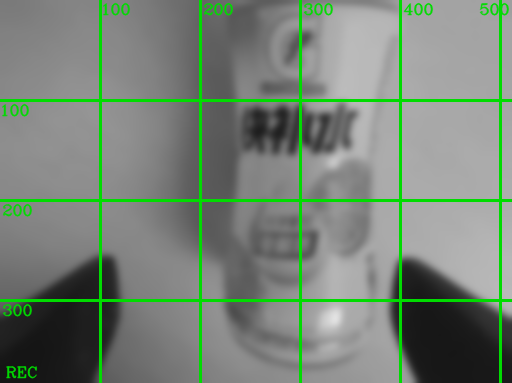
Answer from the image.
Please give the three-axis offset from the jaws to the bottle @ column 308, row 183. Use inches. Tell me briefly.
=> 0.8 inches right, 0.7 inches up and 1.4 inches forward to get there.
